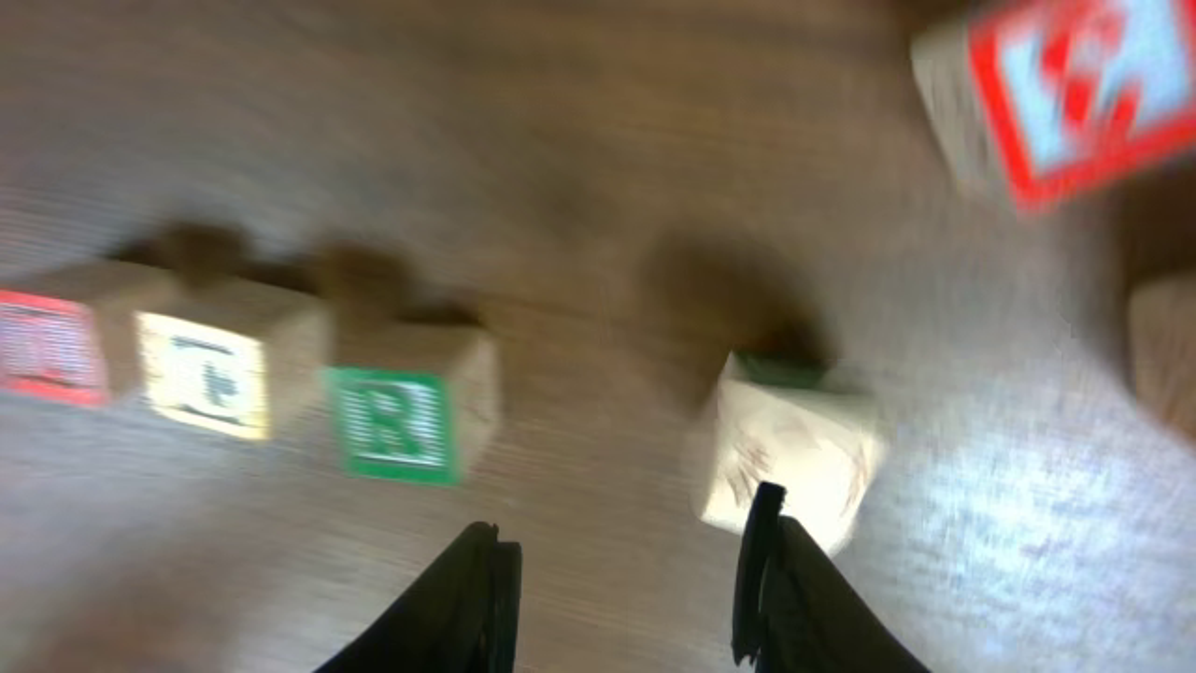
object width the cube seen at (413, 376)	4.2 cm.
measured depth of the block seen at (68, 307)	15.0 cm.
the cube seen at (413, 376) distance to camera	13.7 cm.
